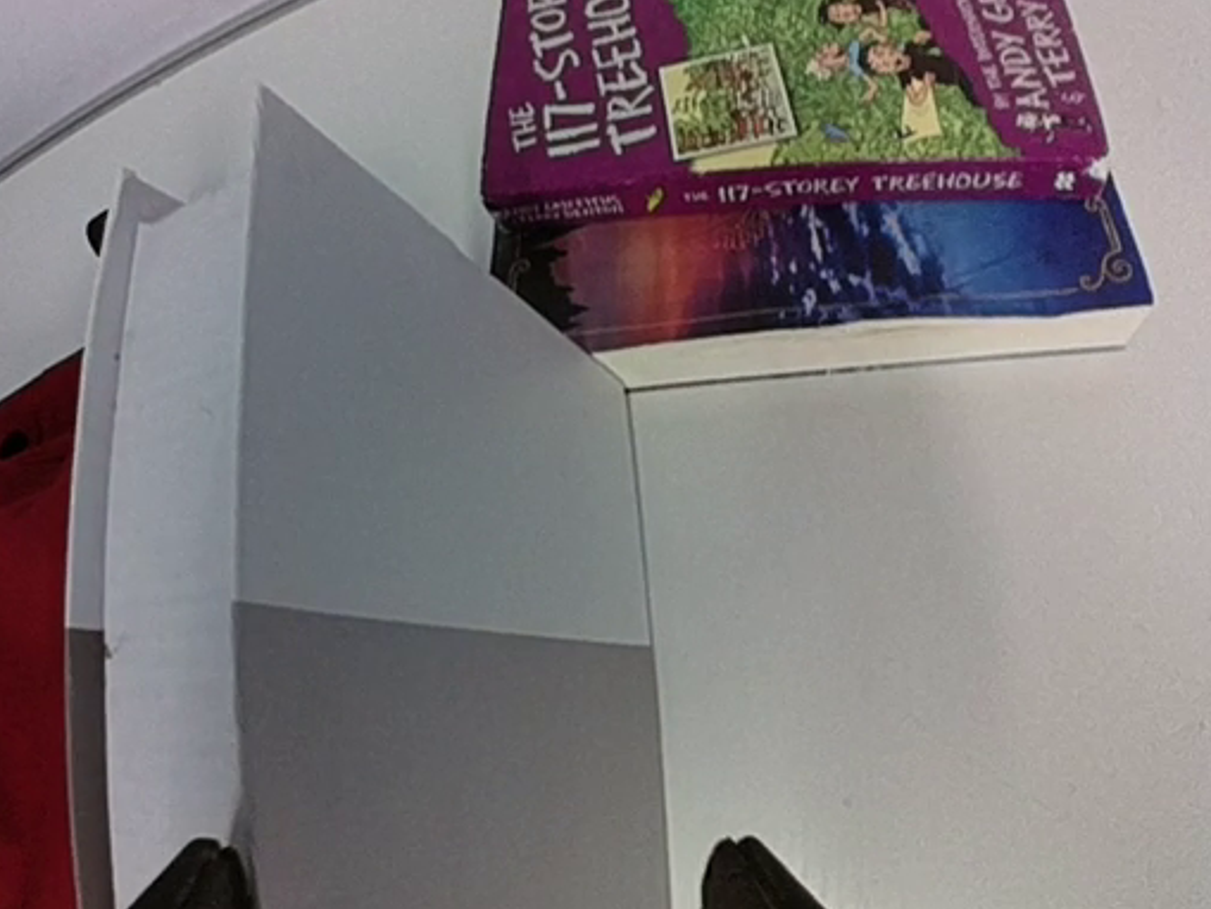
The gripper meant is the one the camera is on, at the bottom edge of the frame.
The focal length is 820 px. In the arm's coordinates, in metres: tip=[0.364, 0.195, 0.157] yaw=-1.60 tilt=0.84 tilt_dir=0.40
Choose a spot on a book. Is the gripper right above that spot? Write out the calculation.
Book: at (710, 51)
Where the gripper would land: (717, 766)
Error right in the picture ~ 0.029 m
Error up in the picture ~ 0.215 m
Picture right, in the arm's axes = (cos(yaw), sin(yaw)) = (cos(-1.60), sin(-1.60)) = (-0.029, -1.000)
Picture up, in the arm's axes = (-sin(yaw), cos(yaw)) = (1.000, -0.029)
Move = error right * picture right + error up * picture up = 0.029 * (-0.029, -1.000) + 0.215 * (1.000, -0.029) = (0.214, -0.035) m
New position = tip + move = (0.364, 0.195) + (0.214, -0.035) = (0.578, 0.160) m
Length of the move = sqrt(0.214**2 + (-0.035)**2) = 0.217 m
Lined up (within 0.02 m)? 0.217 >= 0.02, so no
